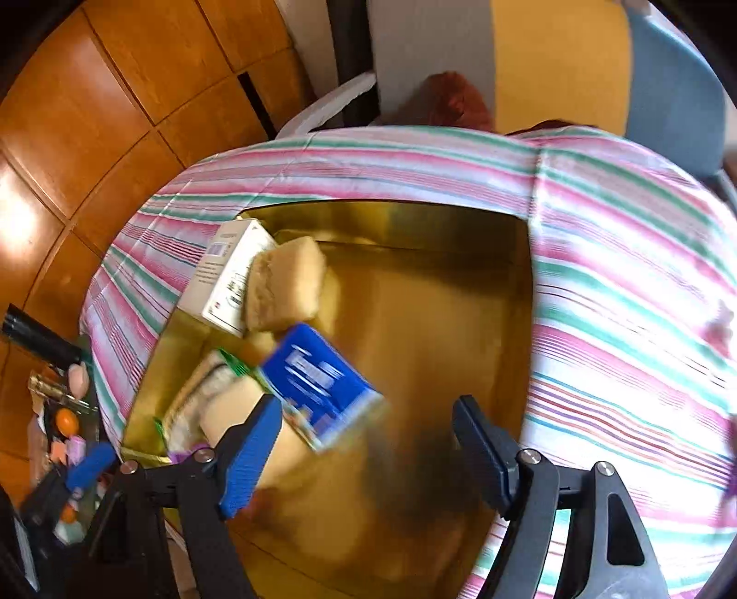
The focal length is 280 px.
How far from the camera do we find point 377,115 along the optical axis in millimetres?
777

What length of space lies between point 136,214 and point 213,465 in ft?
2.865

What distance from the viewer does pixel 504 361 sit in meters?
0.186

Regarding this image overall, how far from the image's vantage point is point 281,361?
0.206 m

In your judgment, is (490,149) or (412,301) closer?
(412,301)

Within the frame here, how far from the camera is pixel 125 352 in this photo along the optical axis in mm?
304

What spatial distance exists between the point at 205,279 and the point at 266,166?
0.295m

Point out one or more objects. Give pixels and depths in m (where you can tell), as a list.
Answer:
- striped quilt (621, 258)
- blue packet (322, 382): 0.192 m
- gold tray (414, 220)

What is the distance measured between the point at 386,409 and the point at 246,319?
0.481ft

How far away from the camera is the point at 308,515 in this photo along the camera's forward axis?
167mm

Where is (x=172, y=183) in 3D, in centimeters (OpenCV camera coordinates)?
(-53.5, -36.4, 58.1)

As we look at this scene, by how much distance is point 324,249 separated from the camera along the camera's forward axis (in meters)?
0.272

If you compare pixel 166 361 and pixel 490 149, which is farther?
pixel 490 149

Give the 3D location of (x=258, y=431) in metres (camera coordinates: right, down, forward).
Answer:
(-0.039, 0.042, 0.090)

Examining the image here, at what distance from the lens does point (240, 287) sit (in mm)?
241

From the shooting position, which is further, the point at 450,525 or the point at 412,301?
the point at 412,301

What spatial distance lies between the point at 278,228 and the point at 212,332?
133mm

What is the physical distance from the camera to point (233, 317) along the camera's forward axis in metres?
0.237
